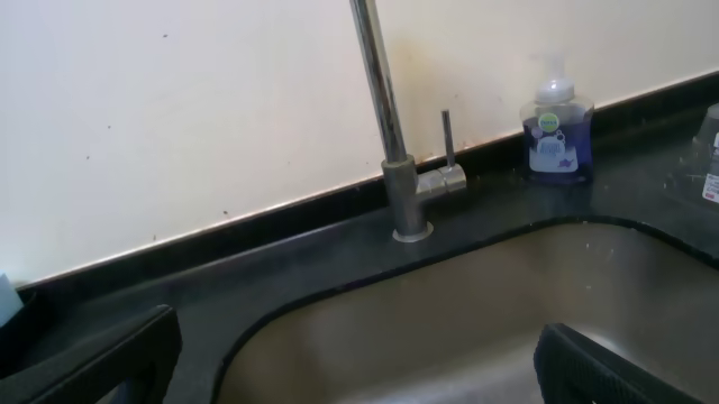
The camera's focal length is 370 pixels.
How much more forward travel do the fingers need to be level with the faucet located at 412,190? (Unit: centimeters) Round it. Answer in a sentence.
The along-axis distance from the fingertips to the faucet located at 412,190 works out to 29 cm.
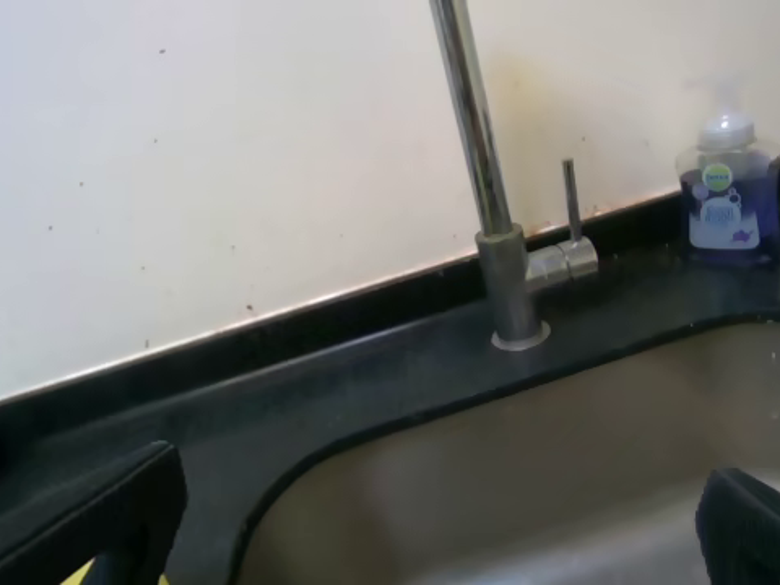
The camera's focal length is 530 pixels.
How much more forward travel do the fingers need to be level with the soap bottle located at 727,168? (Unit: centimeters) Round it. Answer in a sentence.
The along-axis distance from the fingertips to the soap bottle located at 727,168 works out to 37 cm.
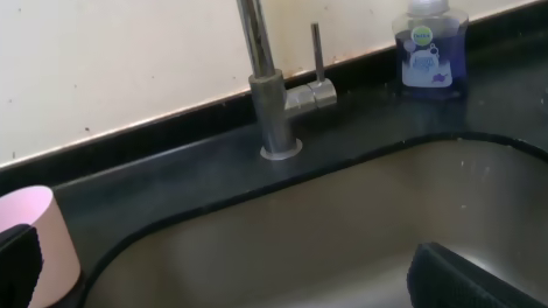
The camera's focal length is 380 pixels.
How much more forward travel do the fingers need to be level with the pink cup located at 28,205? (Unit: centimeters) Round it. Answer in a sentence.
The along-axis distance from the fingertips to the pink cup located at 28,205 works out to 19 cm.
